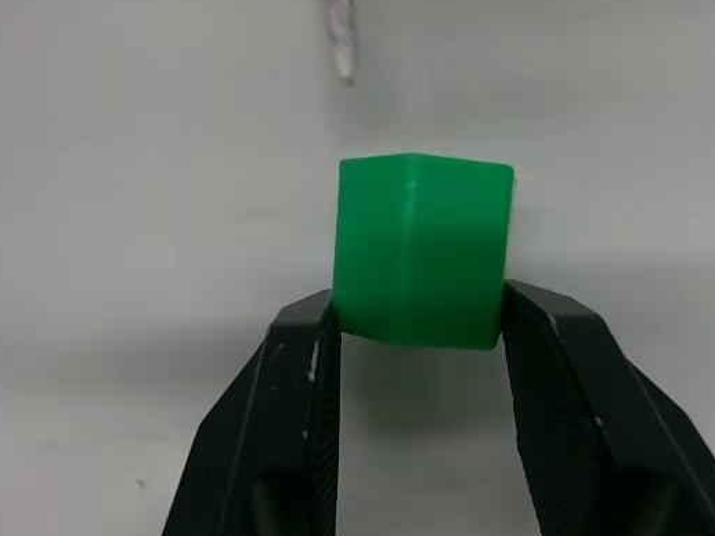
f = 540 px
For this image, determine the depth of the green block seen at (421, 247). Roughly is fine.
about 8 centimeters

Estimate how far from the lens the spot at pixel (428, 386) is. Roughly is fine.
about 9 centimeters

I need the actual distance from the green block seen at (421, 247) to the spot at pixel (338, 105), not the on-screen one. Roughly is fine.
about 4 centimeters

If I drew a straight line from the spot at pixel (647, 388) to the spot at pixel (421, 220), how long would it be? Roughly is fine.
about 4 centimeters

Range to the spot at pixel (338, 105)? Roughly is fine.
about 11 centimeters

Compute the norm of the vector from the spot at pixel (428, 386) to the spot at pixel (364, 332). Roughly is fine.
about 2 centimeters

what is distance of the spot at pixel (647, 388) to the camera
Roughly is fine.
about 6 centimeters

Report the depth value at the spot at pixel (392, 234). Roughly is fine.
about 8 centimeters

